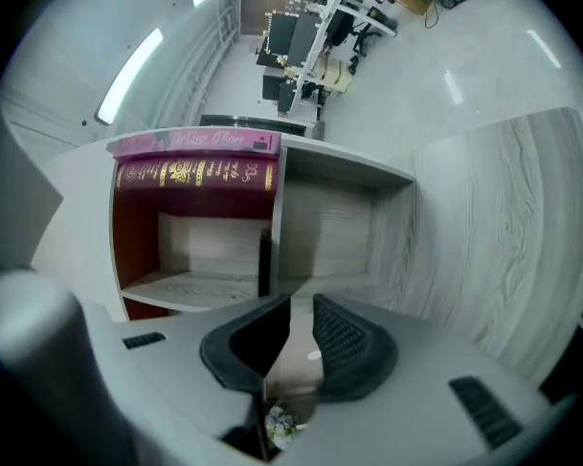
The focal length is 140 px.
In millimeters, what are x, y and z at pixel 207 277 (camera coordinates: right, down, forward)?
(-181, 95, 283)

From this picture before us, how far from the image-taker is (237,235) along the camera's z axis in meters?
0.307

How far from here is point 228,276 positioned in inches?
11.94

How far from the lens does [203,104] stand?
2.162m

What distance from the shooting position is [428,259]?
20.0 centimetres

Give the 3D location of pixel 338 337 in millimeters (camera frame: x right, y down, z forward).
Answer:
(27, 63, 74)

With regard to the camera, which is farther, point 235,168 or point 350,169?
point 350,169

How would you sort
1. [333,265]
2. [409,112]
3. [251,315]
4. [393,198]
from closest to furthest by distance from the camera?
1. [251,315]
2. [393,198]
3. [333,265]
4. [409,112]

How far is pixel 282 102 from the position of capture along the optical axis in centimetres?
205.8

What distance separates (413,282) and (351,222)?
0.653 feet

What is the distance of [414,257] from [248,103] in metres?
3.692

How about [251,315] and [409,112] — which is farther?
[409,112]

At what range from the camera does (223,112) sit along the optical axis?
7.572 feet

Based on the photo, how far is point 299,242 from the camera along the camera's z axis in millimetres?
335

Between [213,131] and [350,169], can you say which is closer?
[213,131]

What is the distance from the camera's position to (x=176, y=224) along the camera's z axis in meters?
0.277

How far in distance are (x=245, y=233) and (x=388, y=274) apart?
340 millimetres

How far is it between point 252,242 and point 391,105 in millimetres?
1500

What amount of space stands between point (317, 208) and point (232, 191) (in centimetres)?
21.9

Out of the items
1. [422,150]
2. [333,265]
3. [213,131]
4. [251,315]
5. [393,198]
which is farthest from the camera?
[333,265]

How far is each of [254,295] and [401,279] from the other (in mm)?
299

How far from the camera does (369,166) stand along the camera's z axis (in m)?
0.209

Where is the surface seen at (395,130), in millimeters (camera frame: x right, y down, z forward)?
(801, -787, 806)
